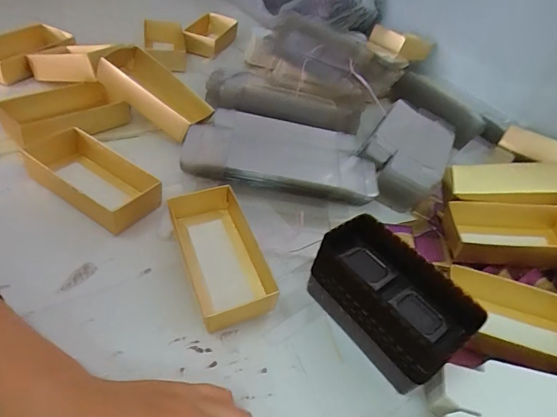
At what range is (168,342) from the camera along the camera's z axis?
27.5 centimetres

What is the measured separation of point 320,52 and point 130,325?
42.5 centimetres

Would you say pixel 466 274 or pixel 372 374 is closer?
pixel 372 374

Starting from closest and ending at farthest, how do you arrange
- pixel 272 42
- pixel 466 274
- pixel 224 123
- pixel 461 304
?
1. pixel 461 304
2. pixel 466 274
3. pixel 224 123
4. pixel 272 42

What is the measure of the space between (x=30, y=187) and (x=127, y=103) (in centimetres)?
13.8

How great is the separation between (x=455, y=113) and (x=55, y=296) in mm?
541

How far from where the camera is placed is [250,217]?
14.99 inches

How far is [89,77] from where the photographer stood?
437 millimetres

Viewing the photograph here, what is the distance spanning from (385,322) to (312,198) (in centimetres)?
17.7

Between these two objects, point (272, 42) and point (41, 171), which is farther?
point (272, 42)

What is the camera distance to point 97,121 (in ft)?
1.370

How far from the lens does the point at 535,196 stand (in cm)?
37.9

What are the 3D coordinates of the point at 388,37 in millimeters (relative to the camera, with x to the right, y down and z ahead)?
(158, -247, 556)

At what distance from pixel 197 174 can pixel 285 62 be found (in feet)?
0.880

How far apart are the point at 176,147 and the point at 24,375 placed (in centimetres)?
27.0

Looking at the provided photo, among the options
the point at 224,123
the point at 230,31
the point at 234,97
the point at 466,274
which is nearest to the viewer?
the point at 466,274

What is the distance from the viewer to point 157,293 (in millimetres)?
306

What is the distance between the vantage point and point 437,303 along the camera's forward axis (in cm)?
27.8

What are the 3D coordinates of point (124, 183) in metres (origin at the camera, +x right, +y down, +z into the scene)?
(-0.153, -0.024, 0.384)

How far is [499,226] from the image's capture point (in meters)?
0.403

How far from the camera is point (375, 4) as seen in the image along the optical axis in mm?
665

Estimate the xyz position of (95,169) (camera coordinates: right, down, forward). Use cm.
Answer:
(-18.5, -3.9, 39.0)

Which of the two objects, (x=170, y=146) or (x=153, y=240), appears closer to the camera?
(x=153, y=240)
